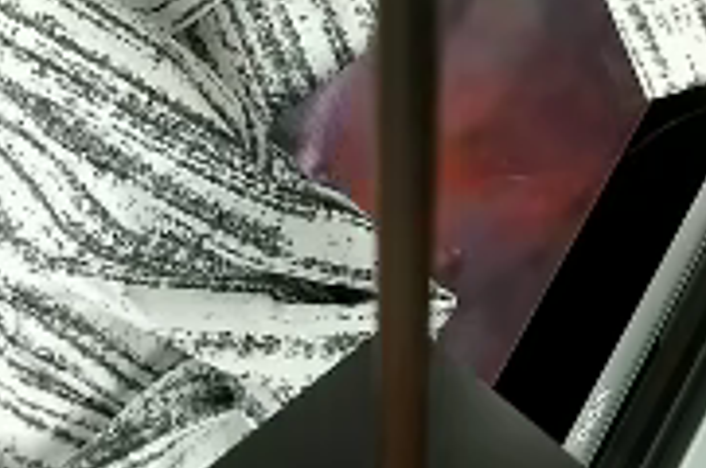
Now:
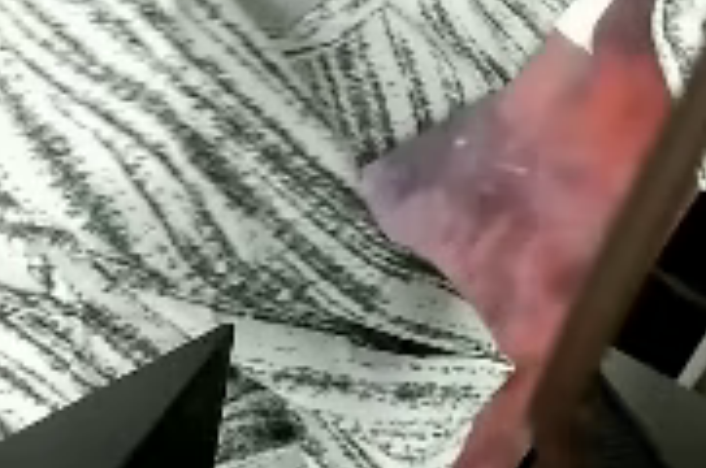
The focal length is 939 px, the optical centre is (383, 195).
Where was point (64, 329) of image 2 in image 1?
out of view
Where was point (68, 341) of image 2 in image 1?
out of view
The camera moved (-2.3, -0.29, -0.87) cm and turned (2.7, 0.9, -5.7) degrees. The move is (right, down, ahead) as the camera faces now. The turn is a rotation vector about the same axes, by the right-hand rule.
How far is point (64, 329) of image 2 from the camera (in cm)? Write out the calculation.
Match in image 1: out of view, so can't triangulate
Estimated depth ≈ 25.4 cm
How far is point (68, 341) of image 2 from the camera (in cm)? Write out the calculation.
Match in image 1: out of view, so can't triangulate
Estimated depth ≈ 25.4 cm
